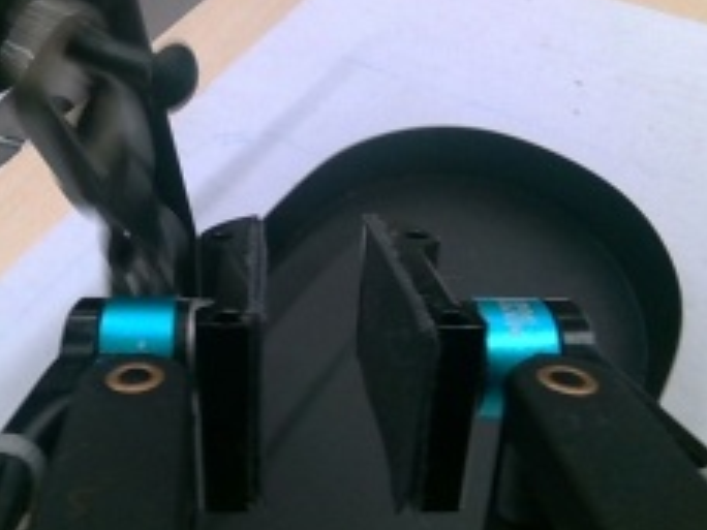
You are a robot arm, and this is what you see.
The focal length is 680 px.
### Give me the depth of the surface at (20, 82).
It's 10 cm away.

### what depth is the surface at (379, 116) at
It's about 35 cm away.

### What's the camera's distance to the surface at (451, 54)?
About 38 cm from the camera.

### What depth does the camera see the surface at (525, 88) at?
Maybe 36 cm.

